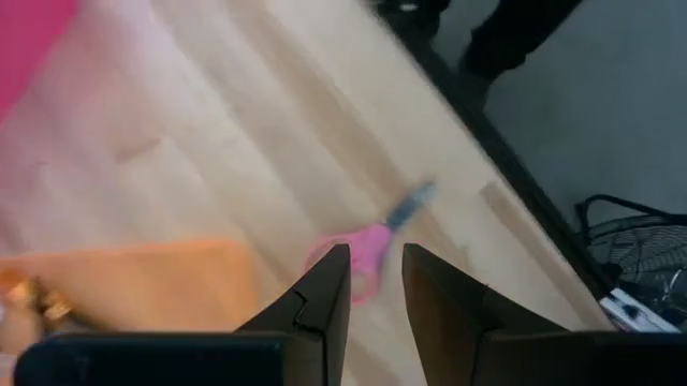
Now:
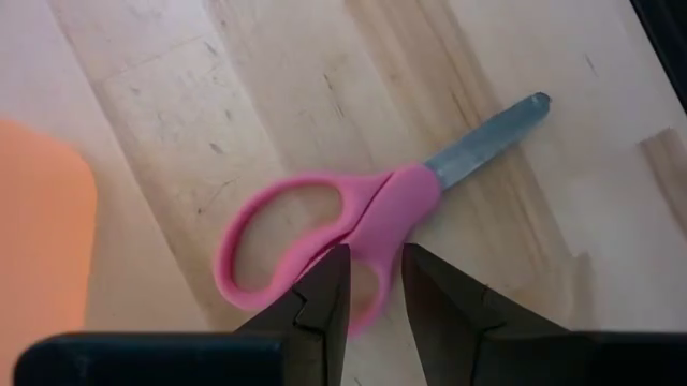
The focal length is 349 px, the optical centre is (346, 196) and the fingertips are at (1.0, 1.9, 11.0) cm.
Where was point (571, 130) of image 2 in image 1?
[448, 192]
